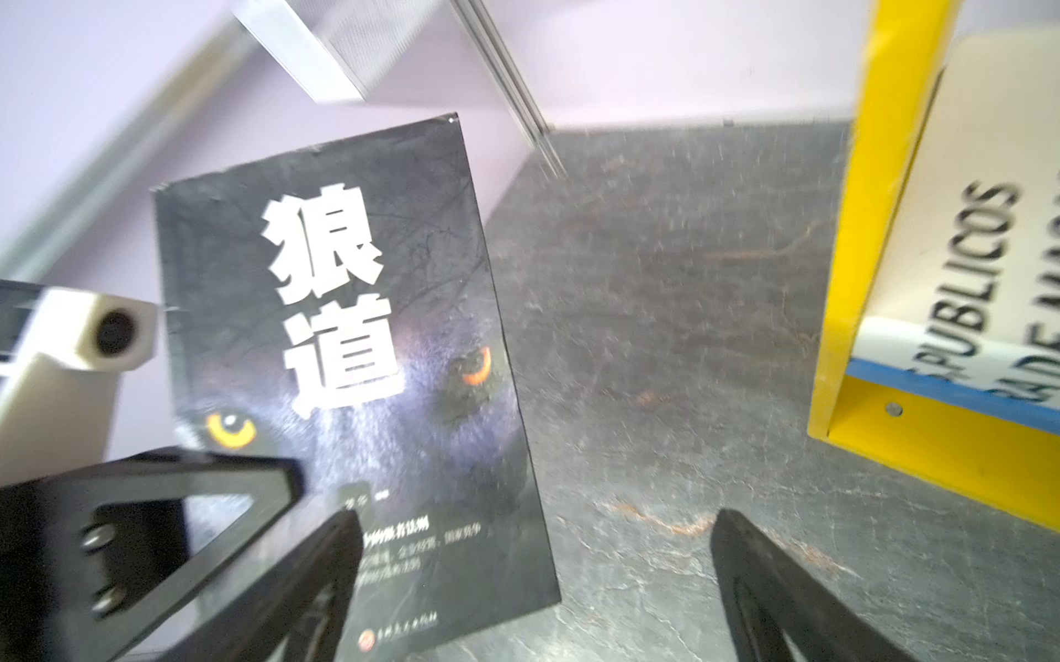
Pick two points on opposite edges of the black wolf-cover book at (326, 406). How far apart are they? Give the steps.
Physical span ≈ 14.6 cm
Edges: (178, 438), (509, 367)
Span in the image = sqrt((509 - 178)^2 + (438 - 367)^2) = 339 px
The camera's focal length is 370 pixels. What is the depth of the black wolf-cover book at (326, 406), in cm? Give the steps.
Distance = focal length * physical span / span in the image = 370 * 14.6 / 339 = 15.9 cm
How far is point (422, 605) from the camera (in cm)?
15.5
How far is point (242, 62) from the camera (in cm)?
43.4
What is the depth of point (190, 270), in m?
0.168
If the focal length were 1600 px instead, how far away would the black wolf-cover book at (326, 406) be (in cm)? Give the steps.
Distance = focal length * physical span / span in the image = 1600 * 14.6 / 339 = 68.9 cm
